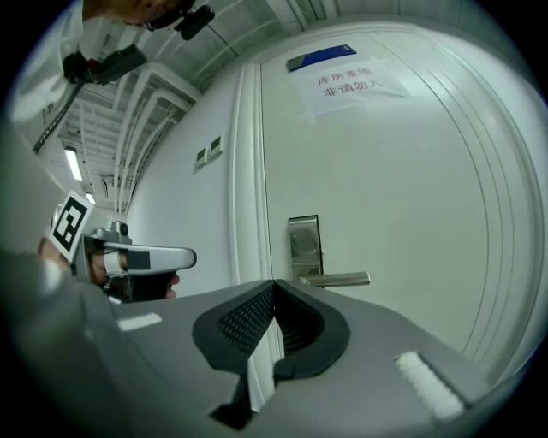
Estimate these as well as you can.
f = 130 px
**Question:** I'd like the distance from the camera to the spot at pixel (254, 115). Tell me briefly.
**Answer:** Estimated at 38.4 centimeters.

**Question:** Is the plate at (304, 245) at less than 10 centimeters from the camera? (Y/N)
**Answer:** N

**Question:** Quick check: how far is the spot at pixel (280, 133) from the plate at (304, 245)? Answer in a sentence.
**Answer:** My estimate is 31.2 centimeters.

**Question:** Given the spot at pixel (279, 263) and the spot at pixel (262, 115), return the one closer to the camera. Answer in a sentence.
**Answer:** The spot at pixel (279, 263) is closer.

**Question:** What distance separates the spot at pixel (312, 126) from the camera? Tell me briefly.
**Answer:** Approximately 28.9 centimeters.

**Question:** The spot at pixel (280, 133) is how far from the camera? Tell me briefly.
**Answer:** Roughly 33.5 centimeters.

